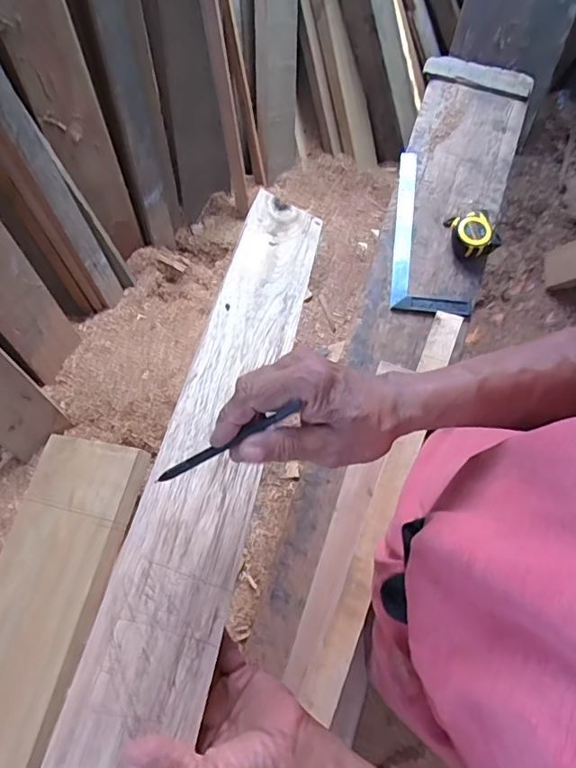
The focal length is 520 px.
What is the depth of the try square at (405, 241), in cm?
91.5
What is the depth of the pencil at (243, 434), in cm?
37.5
